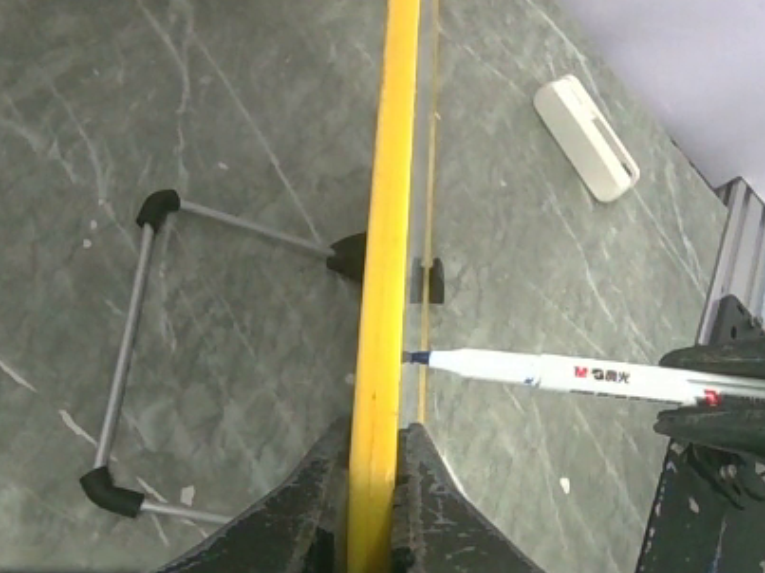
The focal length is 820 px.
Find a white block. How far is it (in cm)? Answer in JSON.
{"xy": [587, 137], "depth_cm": 63.2}
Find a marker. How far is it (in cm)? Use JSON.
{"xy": [572, 376], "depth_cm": 21.4}
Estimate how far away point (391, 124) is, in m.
0.142
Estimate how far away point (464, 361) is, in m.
0.216
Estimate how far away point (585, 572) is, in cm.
48.7
